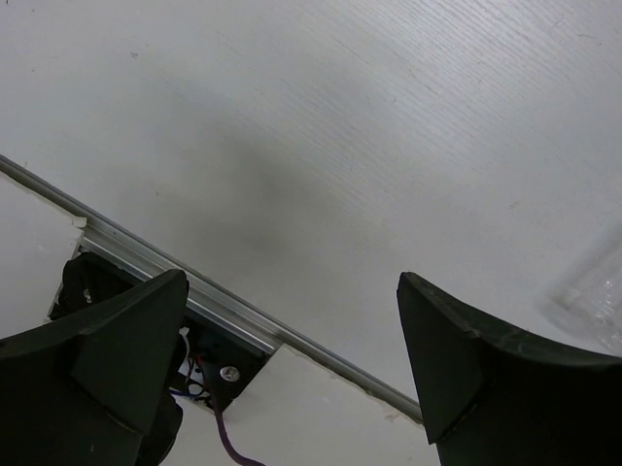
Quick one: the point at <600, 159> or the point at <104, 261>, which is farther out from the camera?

point at <104, 261>

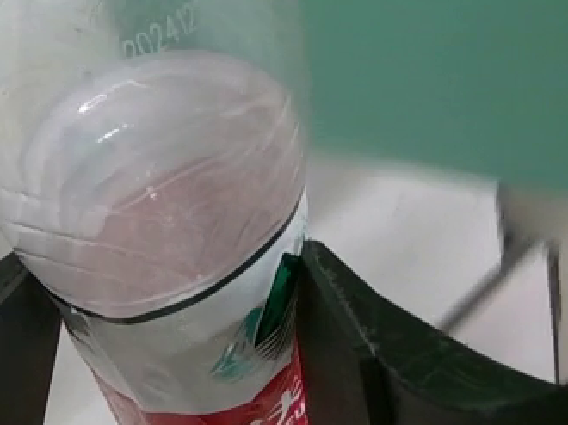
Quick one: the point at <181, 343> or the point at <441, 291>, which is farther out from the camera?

point at <441, 291>

